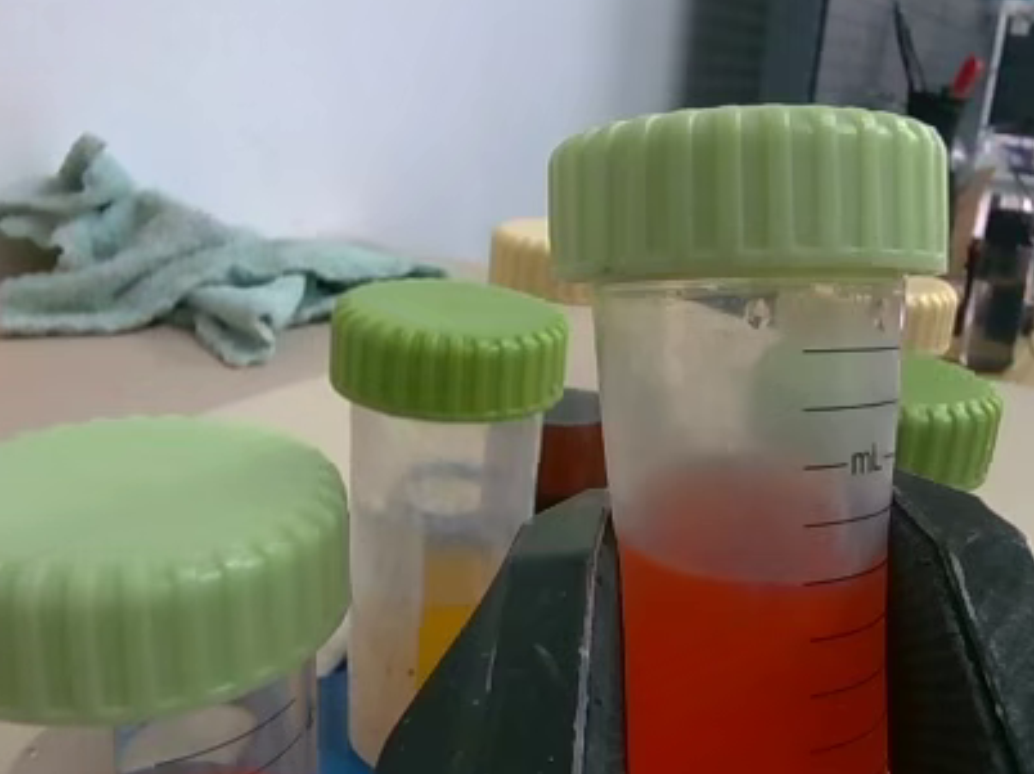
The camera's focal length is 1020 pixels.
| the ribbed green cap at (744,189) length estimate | 3.2 centimeters |
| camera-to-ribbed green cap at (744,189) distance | 7.4 centimeters |
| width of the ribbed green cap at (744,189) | 1.2 centimeters |
